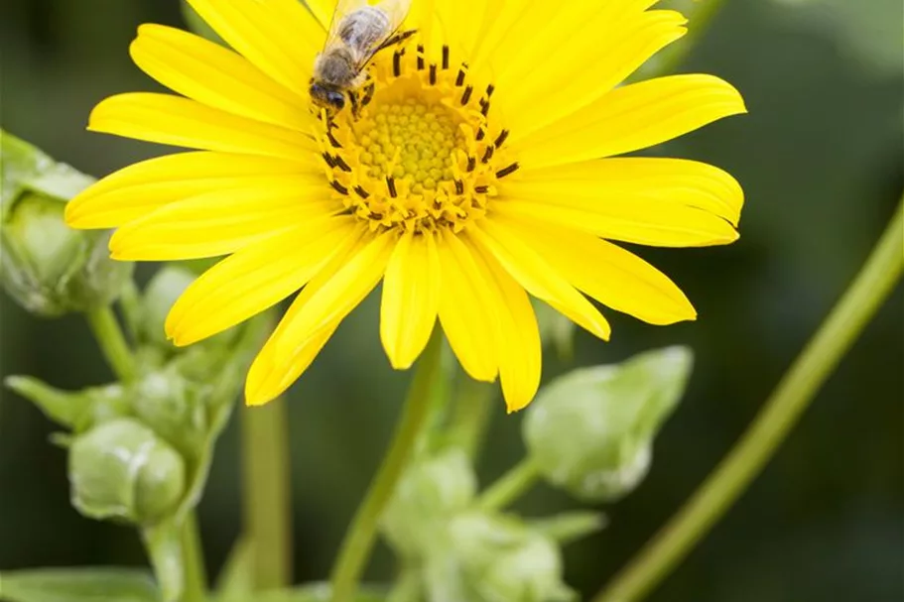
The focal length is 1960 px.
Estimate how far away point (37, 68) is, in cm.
25.4
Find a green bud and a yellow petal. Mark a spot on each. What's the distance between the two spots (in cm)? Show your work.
Green bud: pixel (604, 422), depth ≈ 19.4 cm
Yellow petal: pixel (175, 183), depth ≈ 16.6 cm
Difference in the image plane ≈ 4.4 cm
Depth difference = 19.4 - 16.6 = 2.8 cm
Total distance = √(difference in the image plane² + depth difference²) = √(4.4² + 2.8²) = 5.2 cm
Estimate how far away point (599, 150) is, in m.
0.169
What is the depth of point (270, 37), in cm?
17.2
